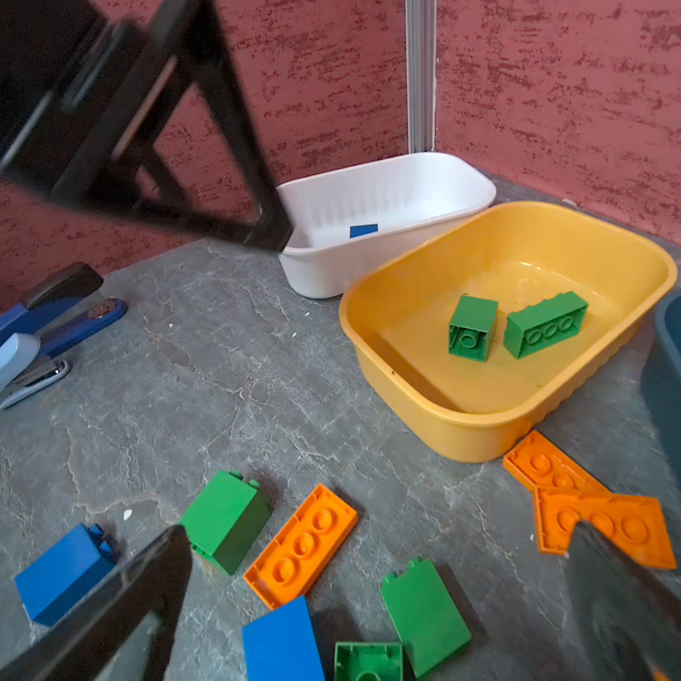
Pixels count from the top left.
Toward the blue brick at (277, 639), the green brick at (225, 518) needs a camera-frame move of 4.0 cm to the right, 3.3 cm down and 4.2 cm back.
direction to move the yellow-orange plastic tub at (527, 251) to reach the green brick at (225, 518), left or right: left
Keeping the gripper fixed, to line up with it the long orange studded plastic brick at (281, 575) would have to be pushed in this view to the right.
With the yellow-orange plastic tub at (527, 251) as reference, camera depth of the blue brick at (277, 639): closer.
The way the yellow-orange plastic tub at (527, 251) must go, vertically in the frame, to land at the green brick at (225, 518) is down.
